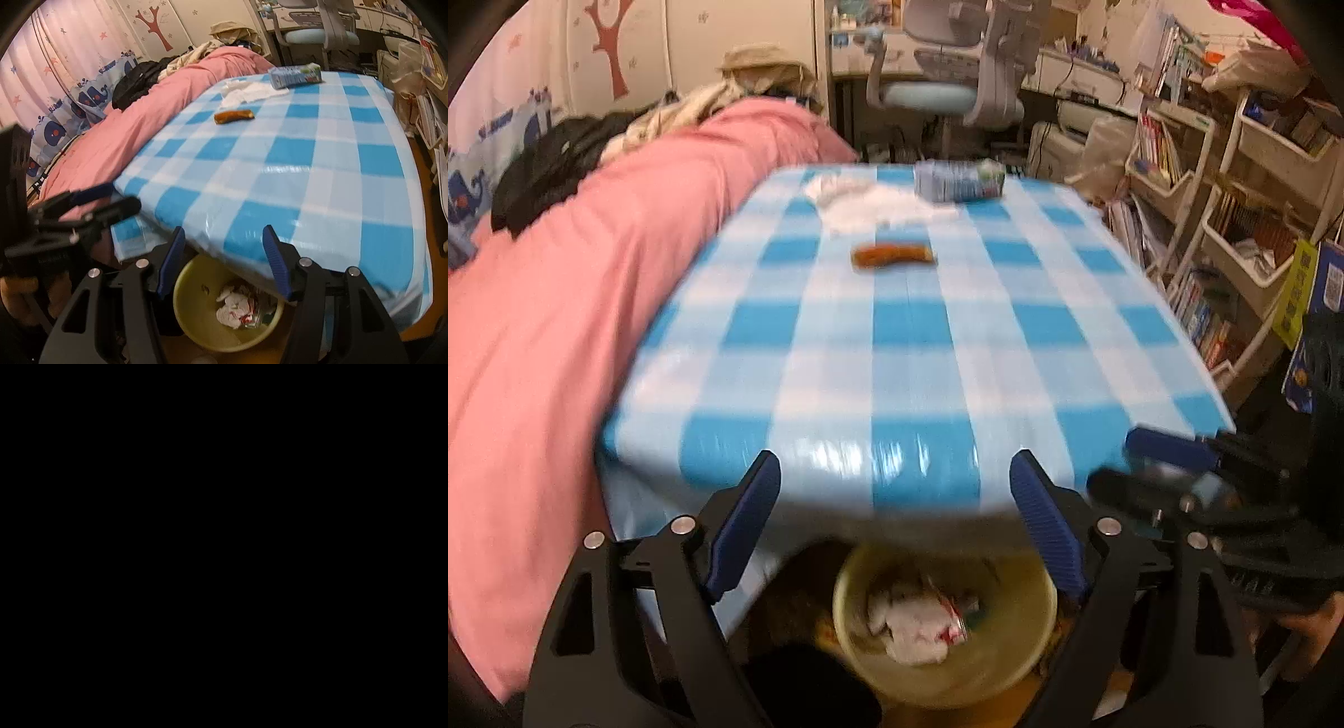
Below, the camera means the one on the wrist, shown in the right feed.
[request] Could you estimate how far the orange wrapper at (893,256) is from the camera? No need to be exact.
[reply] Depth: 30 centimetres.
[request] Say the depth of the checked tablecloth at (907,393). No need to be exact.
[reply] Around 21 centimetres.
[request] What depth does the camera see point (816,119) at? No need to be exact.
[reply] It's roughly 71 centimetres from the lens.
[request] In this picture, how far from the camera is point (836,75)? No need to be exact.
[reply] About 97 centimetres.
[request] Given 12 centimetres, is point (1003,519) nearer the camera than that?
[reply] nope
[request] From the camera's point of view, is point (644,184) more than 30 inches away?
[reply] nope
